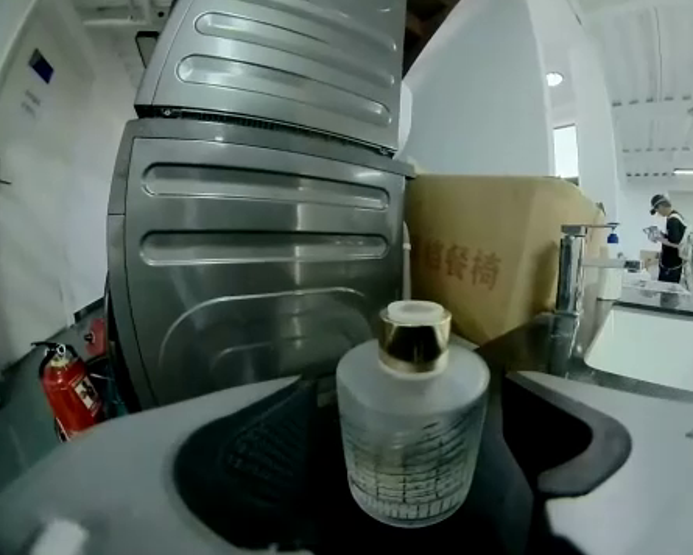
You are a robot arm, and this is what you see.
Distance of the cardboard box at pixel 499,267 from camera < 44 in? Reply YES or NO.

YES

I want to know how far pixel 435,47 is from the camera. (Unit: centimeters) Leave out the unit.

113.7

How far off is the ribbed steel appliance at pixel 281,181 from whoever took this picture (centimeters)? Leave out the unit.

36.5

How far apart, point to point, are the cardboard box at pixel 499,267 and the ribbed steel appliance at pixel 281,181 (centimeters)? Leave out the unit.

47.7

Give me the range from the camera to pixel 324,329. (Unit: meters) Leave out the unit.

0.443

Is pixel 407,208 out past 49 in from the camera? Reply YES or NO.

NO

